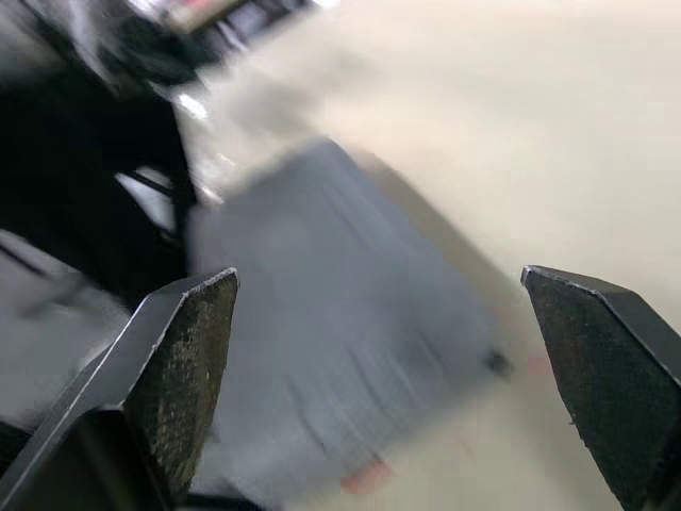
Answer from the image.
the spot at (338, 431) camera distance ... 17.0 cm.
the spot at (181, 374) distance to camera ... 6.7 cm.
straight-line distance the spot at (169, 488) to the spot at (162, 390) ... 1.5 cm.
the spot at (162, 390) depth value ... 6.1 cm.
